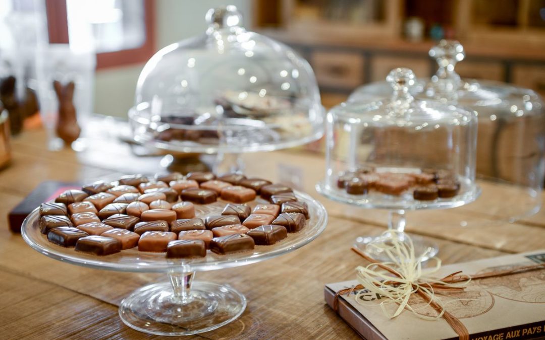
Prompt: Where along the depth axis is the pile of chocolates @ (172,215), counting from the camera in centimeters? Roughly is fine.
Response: Approximately 90 centimetres.

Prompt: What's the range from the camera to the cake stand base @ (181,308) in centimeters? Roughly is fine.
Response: Approximately 93 centimetres.

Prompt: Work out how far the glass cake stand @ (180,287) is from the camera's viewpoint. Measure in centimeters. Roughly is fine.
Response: Approximately 94 centimetres.

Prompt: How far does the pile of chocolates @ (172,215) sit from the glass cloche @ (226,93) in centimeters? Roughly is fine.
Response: Approximately 53 centimetres.

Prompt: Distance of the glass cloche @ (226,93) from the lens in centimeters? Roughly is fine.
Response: Approximately 140 centimetres.

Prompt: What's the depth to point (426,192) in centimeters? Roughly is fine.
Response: Approximately 102 centimetres.

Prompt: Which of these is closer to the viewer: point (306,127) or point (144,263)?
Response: Point (144,263).

